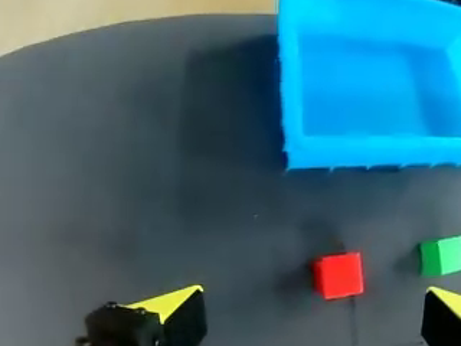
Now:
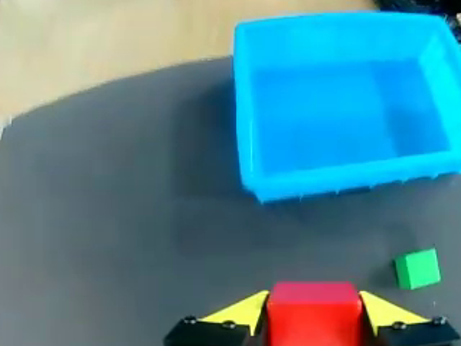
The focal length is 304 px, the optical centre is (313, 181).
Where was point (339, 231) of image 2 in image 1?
[367, 209]
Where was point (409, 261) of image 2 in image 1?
[441, 246]
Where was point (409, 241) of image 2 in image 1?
[433, 227]
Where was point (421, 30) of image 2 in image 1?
[456, 20]
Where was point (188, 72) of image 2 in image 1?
[207, 24]
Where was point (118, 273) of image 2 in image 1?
[106, 242]
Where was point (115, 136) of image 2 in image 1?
[116, 82]
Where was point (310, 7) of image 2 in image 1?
out of view
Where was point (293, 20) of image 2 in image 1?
out of view
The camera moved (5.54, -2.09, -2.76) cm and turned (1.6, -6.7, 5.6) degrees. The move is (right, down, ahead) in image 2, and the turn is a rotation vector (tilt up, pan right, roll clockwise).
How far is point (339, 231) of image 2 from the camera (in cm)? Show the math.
Same point in image 1: (367, 209)
Lens distortion: small
With the camera's turn undone = (367, 209) rotated by (-1.6, 6.7, -5.6) degrees = (408, 211)
Disparity in x = 408 − 339 = 69 px
Pixels from centre = 408 − 313 = 95 px
Depth = (focal length × move right − pixels from centre × move ahead) / disparity = (304 × 5.54 − 95 × (-2.76)) / 69 = (1684.16 − (-262.2)) / 69 = 1946.36 / 69 = 28.2 cm
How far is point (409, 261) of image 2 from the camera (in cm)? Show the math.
Same point in image 1: (441, 246)
Lens distortion: too large to triangulate
Depth by eye ≈ 24.5 cm
